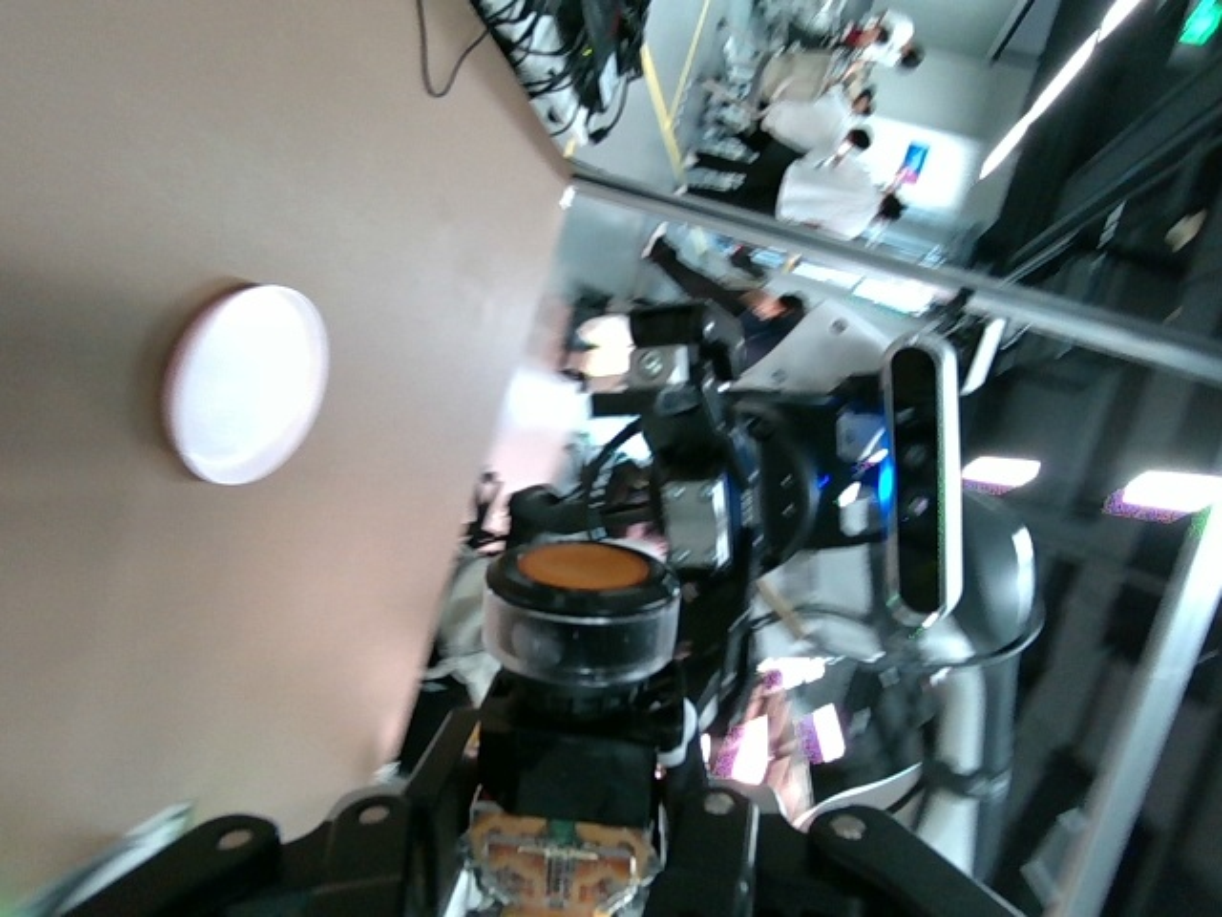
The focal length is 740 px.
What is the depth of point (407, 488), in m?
1.089
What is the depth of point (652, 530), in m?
0.288
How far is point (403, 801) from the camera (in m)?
0.119
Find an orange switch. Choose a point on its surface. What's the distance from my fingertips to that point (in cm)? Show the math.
Where the fingertips would meet: at (570, 746), depth ≈ 16.4 cm
Orange switch: at (579, 639), depth ≈ 12.0 cm
Ahead = object depth − fingertip depth = 12.0 − 16.4 = -4.4 cm
Right of the fingertips ≈ 0.4 cm
Down from the fingertips ≈ -3.4 cm
Distance = √(ahead² + right² + down²) = √((-4.4)² + 0.4² + (-3.4)²) = 5.6 cm
